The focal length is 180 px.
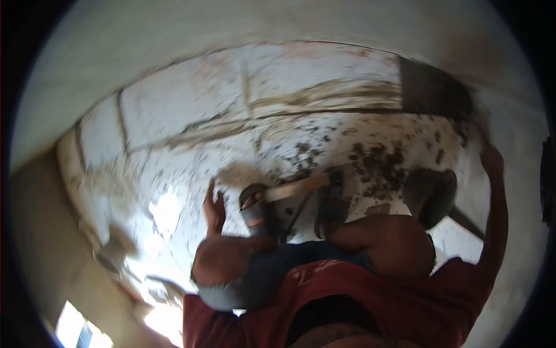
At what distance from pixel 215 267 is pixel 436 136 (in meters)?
0.841

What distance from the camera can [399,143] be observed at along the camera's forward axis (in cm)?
52.2

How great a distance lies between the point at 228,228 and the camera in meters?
0.626

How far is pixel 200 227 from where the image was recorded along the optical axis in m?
0.621

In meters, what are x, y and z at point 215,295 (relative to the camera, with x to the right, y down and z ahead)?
(-0.085, 0.144, 0.179)

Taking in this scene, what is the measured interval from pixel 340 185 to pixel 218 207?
354mm

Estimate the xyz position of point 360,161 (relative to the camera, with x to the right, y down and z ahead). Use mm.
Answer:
(250, -65, 539)

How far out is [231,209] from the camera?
1.958 feet

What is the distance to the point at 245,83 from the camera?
17.35 inches

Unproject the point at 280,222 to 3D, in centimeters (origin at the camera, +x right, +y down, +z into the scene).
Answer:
(-1.0, 14.4, 61.4)

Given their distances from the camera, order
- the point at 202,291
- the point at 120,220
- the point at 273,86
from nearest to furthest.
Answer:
the point at 202,291 → the point at 273,86 → the point at 120,220

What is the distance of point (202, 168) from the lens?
1.751 ft

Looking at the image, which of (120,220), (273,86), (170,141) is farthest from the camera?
(120,220)

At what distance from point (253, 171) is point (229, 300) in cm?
41.1

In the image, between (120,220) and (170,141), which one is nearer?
(170,141)

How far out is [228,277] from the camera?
7.16 inches

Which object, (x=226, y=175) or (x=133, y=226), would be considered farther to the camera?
(x=133, y=226)

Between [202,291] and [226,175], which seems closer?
[202,291]

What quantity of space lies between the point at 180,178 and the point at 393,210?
2.692ft

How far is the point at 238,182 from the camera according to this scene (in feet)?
1.839

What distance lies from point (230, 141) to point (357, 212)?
50.9 centimetres

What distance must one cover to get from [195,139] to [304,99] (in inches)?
13.75

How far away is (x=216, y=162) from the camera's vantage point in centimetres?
52.8
